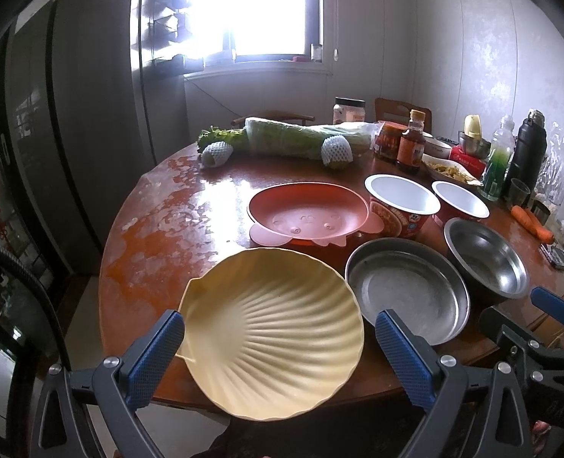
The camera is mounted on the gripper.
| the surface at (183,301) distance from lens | 171 mm |
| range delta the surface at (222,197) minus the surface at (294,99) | -943 mm |
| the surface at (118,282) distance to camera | 215 mm |
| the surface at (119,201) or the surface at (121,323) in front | the surface at (121,323) |
